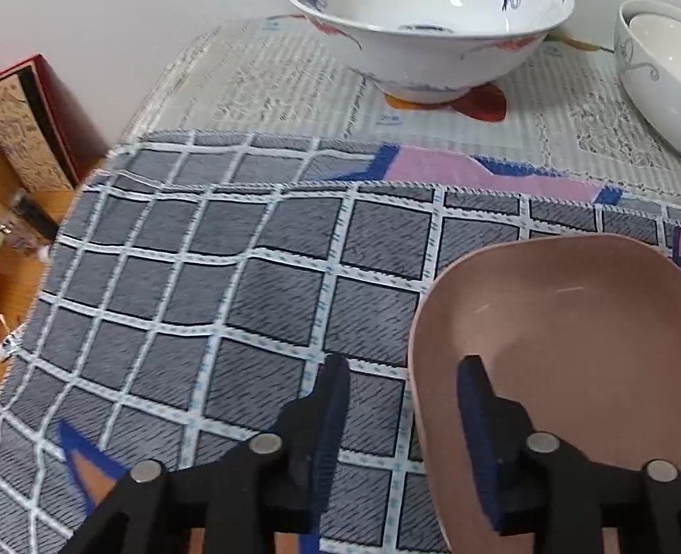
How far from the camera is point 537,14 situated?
20.1cm

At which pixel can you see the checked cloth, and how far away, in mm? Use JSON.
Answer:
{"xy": [211, 281], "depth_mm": 190}

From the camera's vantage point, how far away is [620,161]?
8.22 inches

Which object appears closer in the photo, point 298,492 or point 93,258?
point 298,492

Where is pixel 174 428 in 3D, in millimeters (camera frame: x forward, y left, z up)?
(148, 70, -61)

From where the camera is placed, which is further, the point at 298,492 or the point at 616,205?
the point at 616,205

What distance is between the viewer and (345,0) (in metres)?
0.249

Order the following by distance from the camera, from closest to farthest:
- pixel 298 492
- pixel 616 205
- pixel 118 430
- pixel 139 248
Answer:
1. pixel 298 492
2. pixel 118 430
3. pixel 616 205
4. pixel 139 248

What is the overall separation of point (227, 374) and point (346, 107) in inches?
7.19

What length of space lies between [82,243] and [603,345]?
290 mm

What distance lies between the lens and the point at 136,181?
0.772ft

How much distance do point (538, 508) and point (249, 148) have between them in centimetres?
23.1

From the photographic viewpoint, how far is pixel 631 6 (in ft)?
0.667

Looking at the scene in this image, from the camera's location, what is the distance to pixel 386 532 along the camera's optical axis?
13.6 centimetres

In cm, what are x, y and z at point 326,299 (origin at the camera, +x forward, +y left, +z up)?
(17.7, 0.6, -1.0)

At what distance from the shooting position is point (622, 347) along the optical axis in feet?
0.467

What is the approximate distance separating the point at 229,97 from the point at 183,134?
4.6 cm

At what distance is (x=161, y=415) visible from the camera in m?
0.152
